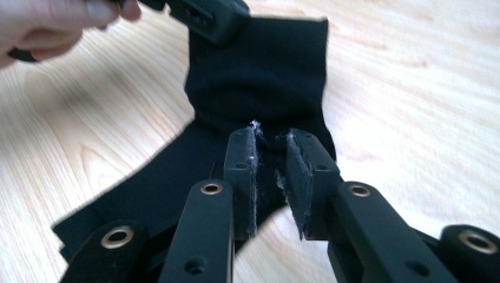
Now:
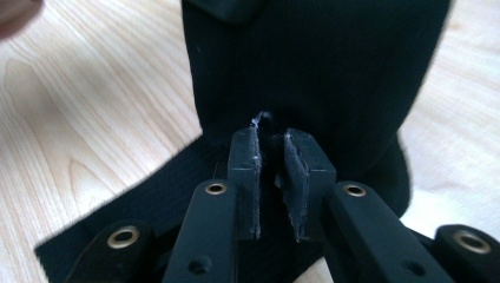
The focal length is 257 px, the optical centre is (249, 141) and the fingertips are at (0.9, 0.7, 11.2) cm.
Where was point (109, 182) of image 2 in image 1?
[114, 162]
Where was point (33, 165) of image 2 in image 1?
[51, 151]
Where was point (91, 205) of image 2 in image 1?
[100, 180]
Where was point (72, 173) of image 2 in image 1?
[84, 157]
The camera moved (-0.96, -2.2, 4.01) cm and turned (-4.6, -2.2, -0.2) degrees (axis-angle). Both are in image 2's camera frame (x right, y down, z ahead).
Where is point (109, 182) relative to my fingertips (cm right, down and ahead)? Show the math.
Match in image 1: (114, 162)
Lens distortion: small
Without the rotation = (114, 162) rotated by (4.6, 2.2, 0.2) degrees = (127, 141)
Disparity in y = 141 - 182 = -41 px
Pixels from centre = 141 - 141 = 0 px
Depth = (focal length * move down - pixels from centre * move ahead) / disparity = (257 * (-2.2) - 0 * 4.01) / (-41) = (-565.4 - 0) / (-41) = -565.4 / (-41) = 13.8 cm
Right of the camera = (x - centre x) * depth / focal length = (109 - 249) * 13.8 / 257 = -7.5 cm
Down from the camera = (y - centre y) * depth / focal length = (182 - 141) * 13.8 / 257 = 2.2 cm
From the fingertips = (right, down, depth) - fingertips = (-7.5, 2.2, 13.8) - (0.9, 0.7, 11.2) = (-8.4, 1.5, 2.6) cm
Between the fingers? no
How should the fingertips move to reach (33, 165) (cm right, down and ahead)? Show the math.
Match in image 1: (51, 151)
Lens distortion: small
Without the rotation = (51, 151) rotated by (4.6, 2.2, 0.2) degrees = (66, 130)
Disparity in y = 130 - 165 = -35 px
Pixels from centre = 130 - 141 = -11 px
Depth = (focal length * move down - pixels from centre * move ahead) / disparity = (257 * (-2.2) - (-11) * 4.01) / (-35) = (-565.4 - (-44.11)) / (-35) = -521.29 / (-35) = 14.9 cm
Right of the camera ~ -12.7 cm
Down from the camera ~ 1.4 cm
From the fingertips = (right, down, depth) - fingertips = (-12.7, 1.4, 14.9) - (0.9, 0.7, 11.2) = (-13.6, 0.7, 3.7) cm
Between the fingers? no
